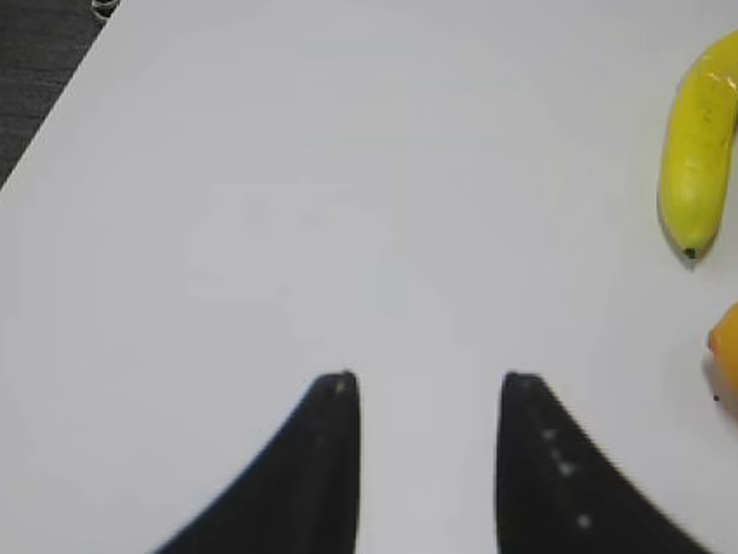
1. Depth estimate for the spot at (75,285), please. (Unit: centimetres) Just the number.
40.7
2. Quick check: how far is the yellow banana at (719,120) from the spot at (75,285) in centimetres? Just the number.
30.9
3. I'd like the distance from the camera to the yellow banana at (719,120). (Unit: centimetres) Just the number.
38.7
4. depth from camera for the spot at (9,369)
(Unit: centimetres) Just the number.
38.7
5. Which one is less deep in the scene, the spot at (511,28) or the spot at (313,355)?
spot at (313,355)
